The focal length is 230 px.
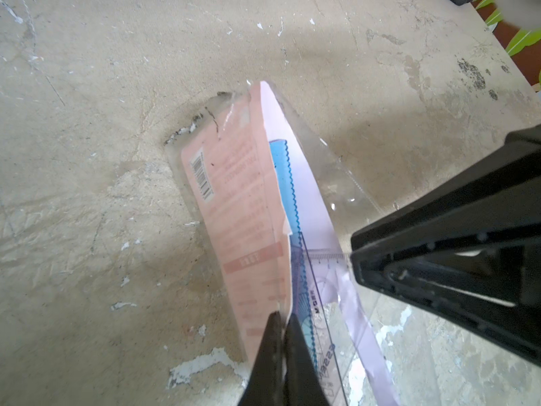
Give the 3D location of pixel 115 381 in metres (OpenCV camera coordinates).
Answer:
(-0.083, 0.090, 0.129)

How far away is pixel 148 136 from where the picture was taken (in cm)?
17.4

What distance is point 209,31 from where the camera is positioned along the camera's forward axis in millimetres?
221

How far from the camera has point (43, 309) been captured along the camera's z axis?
13.1cm

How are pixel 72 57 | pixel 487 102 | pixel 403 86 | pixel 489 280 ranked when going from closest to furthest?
pixel 489 280, pixel 72 57, pixel 403 86, pixel 487 102

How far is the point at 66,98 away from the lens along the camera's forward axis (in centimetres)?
16.8

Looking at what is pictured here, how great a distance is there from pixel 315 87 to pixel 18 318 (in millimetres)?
269

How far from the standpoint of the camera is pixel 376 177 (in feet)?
0.717

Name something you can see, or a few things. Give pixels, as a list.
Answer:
- clear graduated ruler (326, 257)

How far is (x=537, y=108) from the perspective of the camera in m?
0.357

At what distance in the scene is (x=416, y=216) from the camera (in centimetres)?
9.5

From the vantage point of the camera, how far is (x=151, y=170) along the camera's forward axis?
16.7 centimetres

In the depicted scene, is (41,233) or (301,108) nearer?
(41,233)

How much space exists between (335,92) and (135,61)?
0.187 m

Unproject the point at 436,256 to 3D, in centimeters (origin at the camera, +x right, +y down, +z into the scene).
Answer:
(6.1, 1.8, 8.0)

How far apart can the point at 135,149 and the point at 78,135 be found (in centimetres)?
3.5

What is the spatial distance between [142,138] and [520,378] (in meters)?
0.371

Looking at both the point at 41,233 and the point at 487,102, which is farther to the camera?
the point at 487,102
